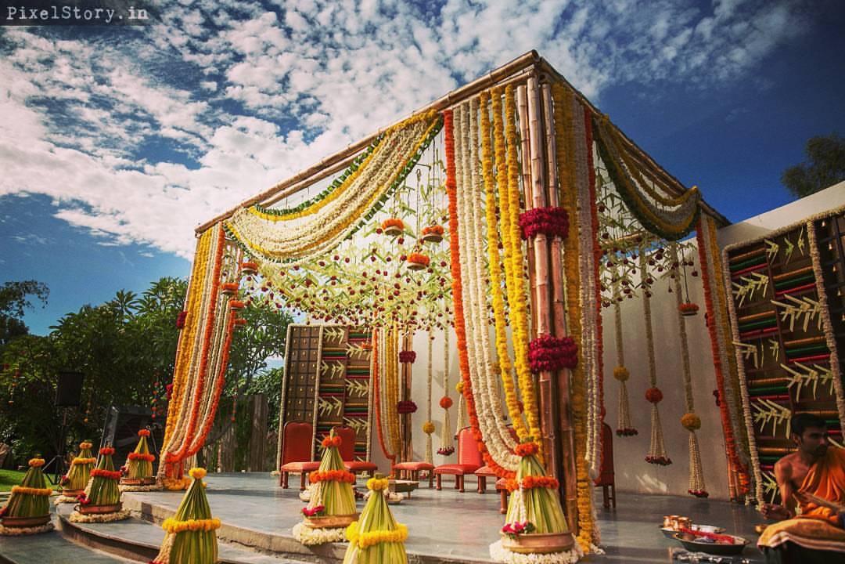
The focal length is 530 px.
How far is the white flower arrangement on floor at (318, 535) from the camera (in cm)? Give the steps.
Edge pixels: (292, 532), (345, 539)
Actual size ≈ 38.0 cm
Size in pixels = √((345 - 292)² + (539 - 532)²) = 53 px
Depth = focal length · actual size / size in pixels = 530 · 38.0 / 53 = 380.0 cm
